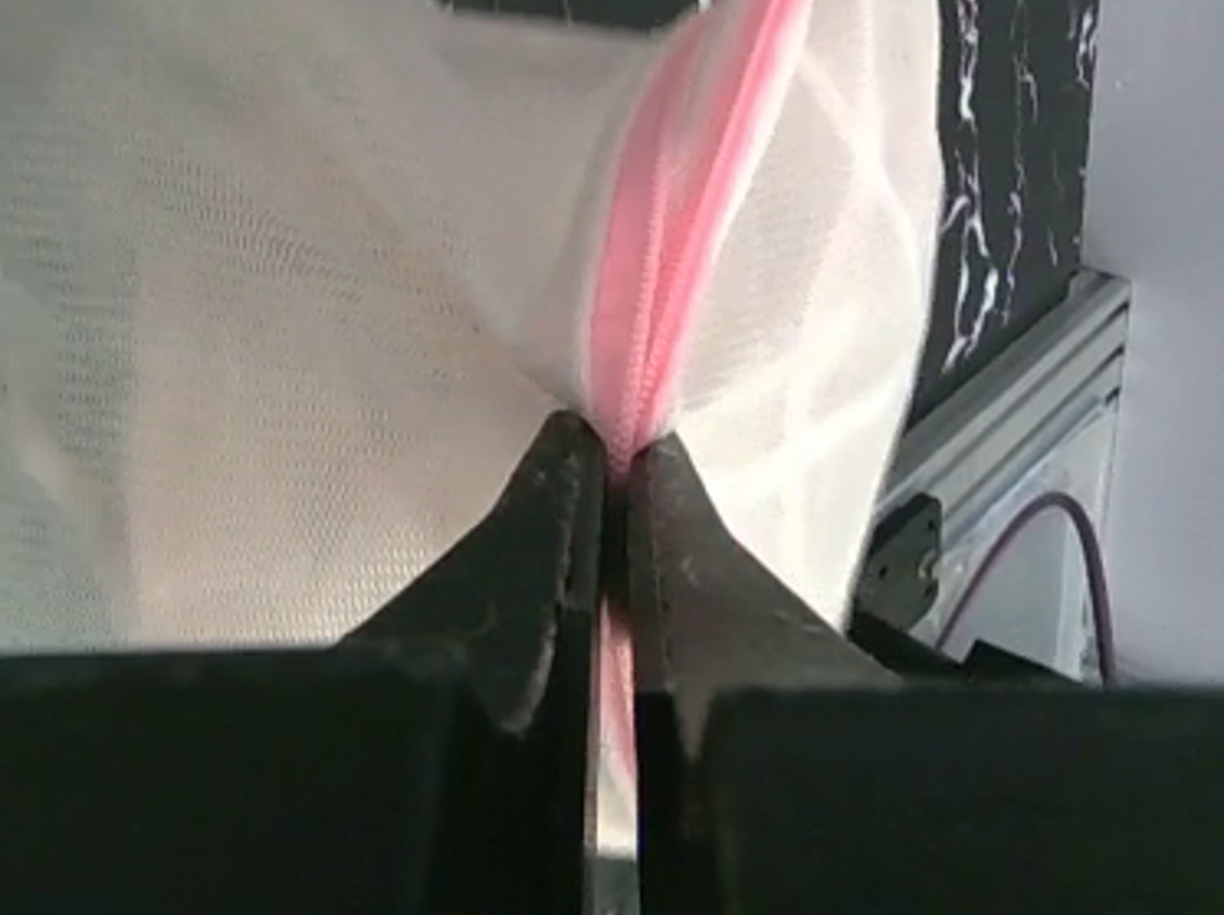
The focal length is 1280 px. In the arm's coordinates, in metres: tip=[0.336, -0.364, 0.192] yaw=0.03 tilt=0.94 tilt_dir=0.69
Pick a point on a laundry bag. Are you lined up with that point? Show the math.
Laundry bag: pixel (195, 260)
Where the gripper would land if it went straight down: (523, 395)
Offset right in the picture ≈ -0.017 m
Offset up in the picture ≈ 0.010 m
Picture right, in the arm's axes = (cos(yaw), sin(yaw)) = (cos(0.03), sin(0.03)) = (1.000, 0.030)
Picture up, in the arm's axes = (-sin(yaw), cos(yaw)) = (-0.030, 1.000)
Move = offset right * picture right + offset up * picture up = -0.017 * (1.000, 0.030) + 0.010 * (-0.030, 1.000) = (-0.017, 0.009) m
Target = tip + move = (0.336, -0.364) + (-0.017, 0.009) = (0.319, -0.355) m
Length of the move = sqrt((-0.017)^2 + 0.009^2) = 0.019 m
Lined up (within 0.02 m)? 0.019 < 0.02, so yes
